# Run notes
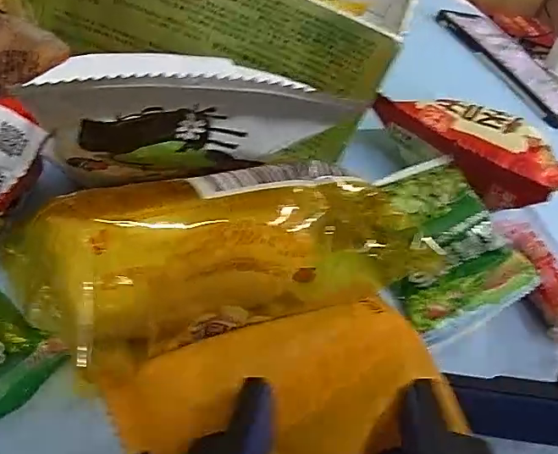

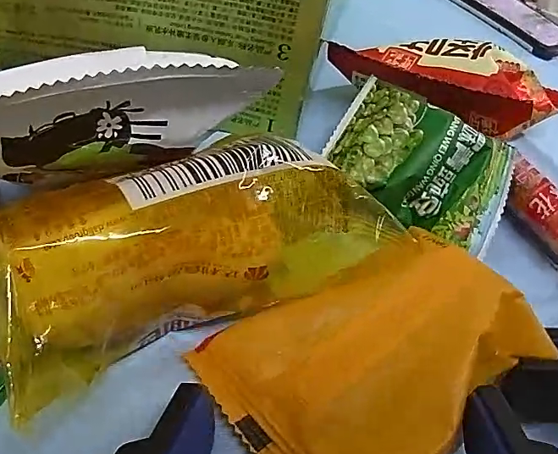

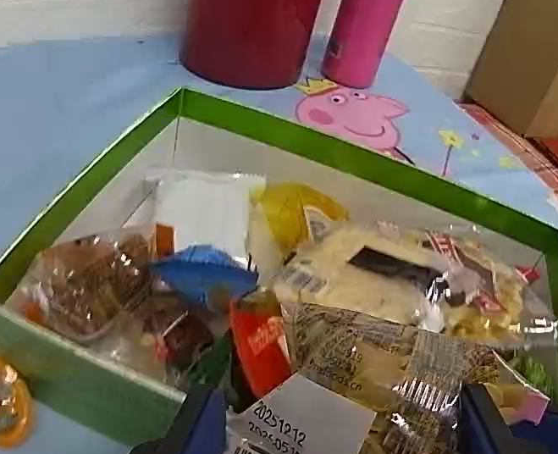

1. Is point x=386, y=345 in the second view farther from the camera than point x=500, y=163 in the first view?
nope
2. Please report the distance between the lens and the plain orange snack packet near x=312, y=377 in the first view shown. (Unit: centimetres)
11.5 centimetres
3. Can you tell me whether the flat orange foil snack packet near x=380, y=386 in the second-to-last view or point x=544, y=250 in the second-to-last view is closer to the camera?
the flat orange foil snack packet near x=380, y=386 in the second-to-last view
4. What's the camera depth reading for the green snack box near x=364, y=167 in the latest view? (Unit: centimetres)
33.3 centimetres
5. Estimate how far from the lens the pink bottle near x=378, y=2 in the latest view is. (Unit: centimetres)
49.8 centimetres
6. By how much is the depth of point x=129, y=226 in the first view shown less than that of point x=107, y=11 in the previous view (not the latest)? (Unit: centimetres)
5.5 centimetres
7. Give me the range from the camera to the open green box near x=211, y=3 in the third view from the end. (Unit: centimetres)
16.6 centimetres
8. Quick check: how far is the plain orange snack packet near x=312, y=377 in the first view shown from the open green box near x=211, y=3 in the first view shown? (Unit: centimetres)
12.5 centimetres
